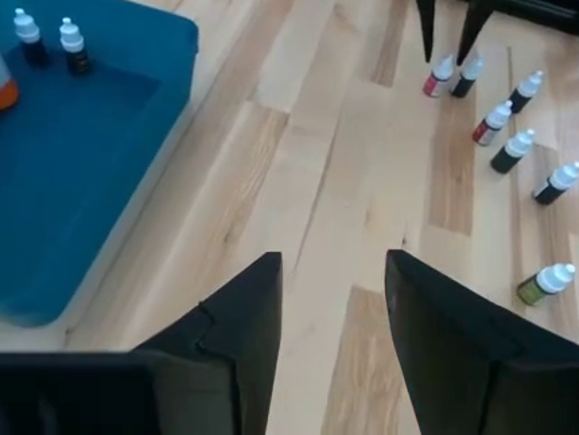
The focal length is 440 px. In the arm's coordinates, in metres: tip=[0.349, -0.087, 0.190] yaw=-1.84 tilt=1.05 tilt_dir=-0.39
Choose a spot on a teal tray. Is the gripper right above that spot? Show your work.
Teal tray: at (66, 178)
Going straight down, the gripper lands at: (247, 430)
Gap right in the image ≈ -0.151 m
Gap up in the image ≈ 0.163 m
Image right, in the arm's axes = (cos(yaw), sin(yaw)) = (cos(-1.84), sin(-1.84)) = (-0.266, -0.964)
Image up, in the arm's axes = (-sin(yaw), cos(yaw)) = (0.964, -0.266)
Move = gap right · image right + gap up · image up = -0.151 · (-0.266, -0.964) + 0.163 · (0.964, -0.266) = (0.197, 0.102) m
Goal = tip + move = (0.349, -0.087) + (0.197, 0.102) = (0.546, 0.015) m
Distance to move = √(0.197² + 0.102²) = 0.222 m
Lined up (within 0.02 m)? 0.222 ≥ 0.02, so no
